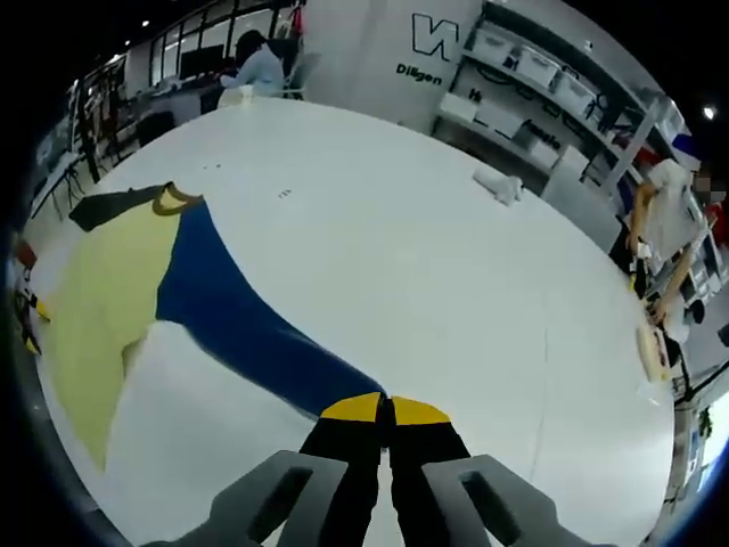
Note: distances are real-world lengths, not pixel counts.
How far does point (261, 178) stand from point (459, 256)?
1.221ft

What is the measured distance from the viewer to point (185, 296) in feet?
0.70

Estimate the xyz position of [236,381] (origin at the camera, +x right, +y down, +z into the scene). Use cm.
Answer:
(-13.7, 9.2, 19.1)

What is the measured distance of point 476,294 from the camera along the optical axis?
327 mm

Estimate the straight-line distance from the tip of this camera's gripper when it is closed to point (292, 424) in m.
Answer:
0.13

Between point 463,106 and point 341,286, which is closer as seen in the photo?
point 341,286

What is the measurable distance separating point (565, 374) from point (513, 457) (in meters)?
0.18

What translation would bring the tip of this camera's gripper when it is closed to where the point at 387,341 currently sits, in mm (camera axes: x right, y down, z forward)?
(0, 5, 128)

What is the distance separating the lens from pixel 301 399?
17.9 cm

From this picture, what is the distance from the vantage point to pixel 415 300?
0.30m

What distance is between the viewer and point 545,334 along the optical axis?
0.32 m

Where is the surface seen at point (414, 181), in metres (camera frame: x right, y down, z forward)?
(0.076, -0.219, 0.473)

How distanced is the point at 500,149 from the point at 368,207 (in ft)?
7.00

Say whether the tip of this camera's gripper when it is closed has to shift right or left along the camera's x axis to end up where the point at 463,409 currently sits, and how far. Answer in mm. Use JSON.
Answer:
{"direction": "right", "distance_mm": 82}

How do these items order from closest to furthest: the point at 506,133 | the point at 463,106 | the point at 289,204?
1. the point at 289,204
2. the point at 463,106
3. the point at 506,133

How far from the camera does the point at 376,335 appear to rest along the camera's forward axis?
25.7cm

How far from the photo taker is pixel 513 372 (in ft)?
0.87

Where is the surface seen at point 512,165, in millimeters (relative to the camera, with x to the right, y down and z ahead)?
(1275, -1140, 1830)

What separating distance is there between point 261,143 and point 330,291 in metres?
0.45

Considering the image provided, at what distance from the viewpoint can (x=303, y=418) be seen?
189 millimetres

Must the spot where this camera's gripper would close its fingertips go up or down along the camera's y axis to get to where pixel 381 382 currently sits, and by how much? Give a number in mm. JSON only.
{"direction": "down", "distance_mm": 41}

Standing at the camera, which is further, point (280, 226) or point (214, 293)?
point (280, 226)

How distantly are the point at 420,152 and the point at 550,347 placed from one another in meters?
0.57

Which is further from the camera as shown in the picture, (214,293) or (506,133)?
(506,133)

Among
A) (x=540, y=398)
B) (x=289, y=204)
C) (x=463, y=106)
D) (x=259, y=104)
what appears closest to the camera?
(x=540, y=398)

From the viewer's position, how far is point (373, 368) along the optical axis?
0.23 metres

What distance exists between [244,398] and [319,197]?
1.025ft
